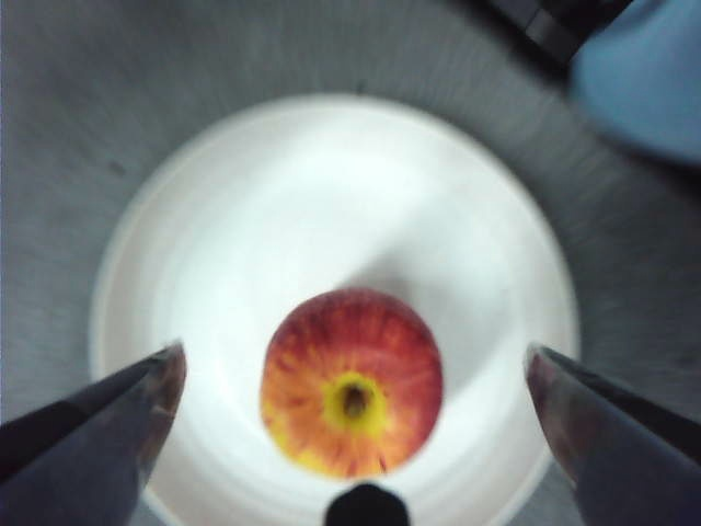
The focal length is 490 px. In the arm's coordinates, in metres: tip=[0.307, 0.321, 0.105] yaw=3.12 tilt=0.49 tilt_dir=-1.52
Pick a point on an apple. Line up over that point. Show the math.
Apple: at (352, 388)
Going straight down, the gripper lands at: (360, 351)
Offset right in the picture ≈ -0.003 m
Offset up in the picture ≈ -0.013 m
Picture right, in the arm's axes = (cos(yaw), sin(yaw)) = (cos(3.12), sin(3.12)) = (-1.000, 0.022)
Picture up, in the arm's axes = (-sin(yaw), cos(yaw)) = (-0.022, -1.000)
Move = offset right × picture right + offset up × picture up = -0.003 × (-1.000, 0.022) + (-0.013) × (-0.022, -1.000) = (0.003, 0.013) m
New position = tip + move = (0.307, 0.321) + (0.003, 0.013) = (0.310, 0.334) m
Distance to move = √(0.003² + 0.013²) = 0.013 m
Lined up before the move (within 0.02 m)? 0.013 < 0.02, so yes
